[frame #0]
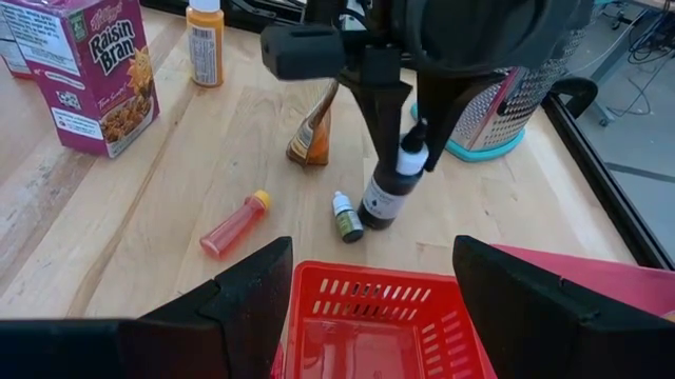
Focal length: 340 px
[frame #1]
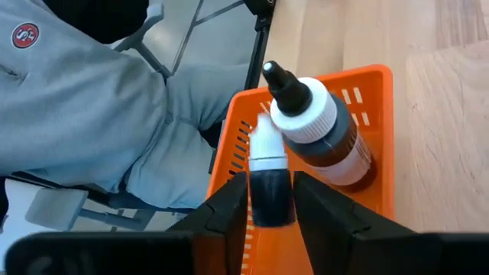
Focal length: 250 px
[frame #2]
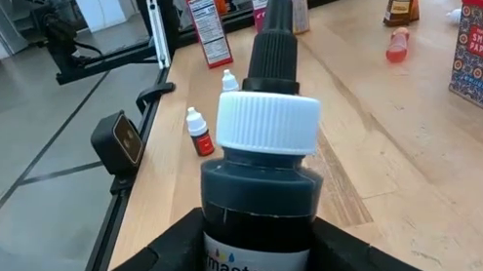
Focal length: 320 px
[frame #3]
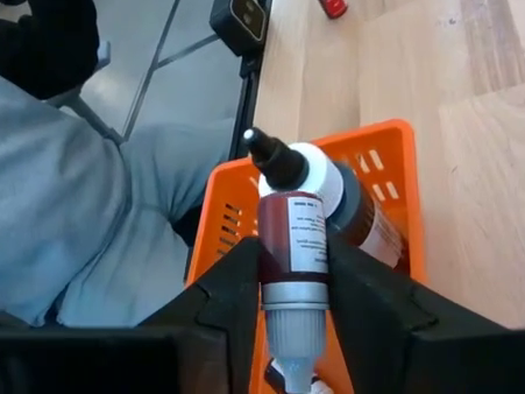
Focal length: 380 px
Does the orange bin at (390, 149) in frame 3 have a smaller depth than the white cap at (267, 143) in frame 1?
nope
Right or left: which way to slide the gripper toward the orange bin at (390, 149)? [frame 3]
right
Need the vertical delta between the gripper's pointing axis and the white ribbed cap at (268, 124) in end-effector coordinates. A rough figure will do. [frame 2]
38 mm up
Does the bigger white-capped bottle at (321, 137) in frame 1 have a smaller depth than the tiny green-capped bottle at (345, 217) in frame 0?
yep
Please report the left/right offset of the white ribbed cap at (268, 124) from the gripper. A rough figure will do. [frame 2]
3 mm right
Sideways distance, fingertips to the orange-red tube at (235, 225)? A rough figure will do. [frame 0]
91 mm left
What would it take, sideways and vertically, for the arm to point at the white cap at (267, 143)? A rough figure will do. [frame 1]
2 mm left, 20 mm up
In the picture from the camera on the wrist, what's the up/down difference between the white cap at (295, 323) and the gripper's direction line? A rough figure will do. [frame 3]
7 mm down
